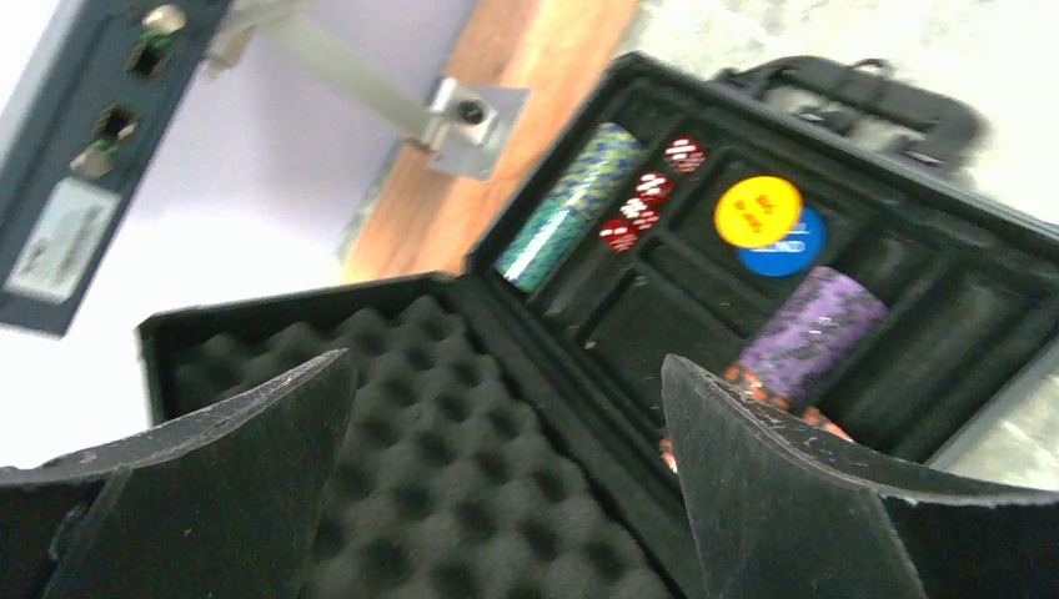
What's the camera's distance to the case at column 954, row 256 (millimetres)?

267 millimetres, roughly.

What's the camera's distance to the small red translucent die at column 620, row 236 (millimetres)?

389 millimetres, roughly.

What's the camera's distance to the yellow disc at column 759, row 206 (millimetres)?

342 millimetres, roughly.

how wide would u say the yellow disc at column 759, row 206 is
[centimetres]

I'd say 5.1 centimetres.

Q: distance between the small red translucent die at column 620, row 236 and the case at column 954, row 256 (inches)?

roughly 7.6 inches

